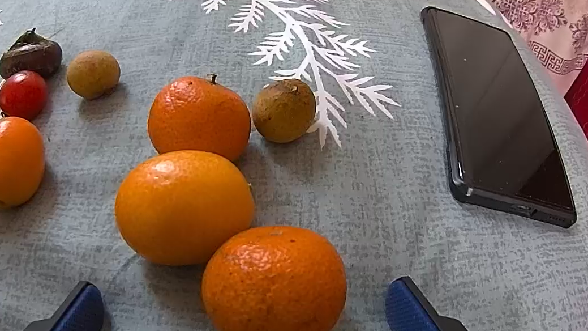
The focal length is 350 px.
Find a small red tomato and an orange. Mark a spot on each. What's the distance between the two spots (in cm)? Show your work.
Small red tomato: at (21, 96), depth ≈ 15.6 cm
Orange: at (276, 285), depth ≈ 8.1 cm
Offset across the image ≈ 14.6 cm
Depth offset = 15.6 - 8.1 = 7.5 cm
Total distance = √(offset across the image² + depth offset²) = √(14.6² + 7.5²) = 16.4 cm
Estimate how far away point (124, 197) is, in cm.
10.5
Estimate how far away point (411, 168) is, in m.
0.136
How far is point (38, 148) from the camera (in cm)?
13.2
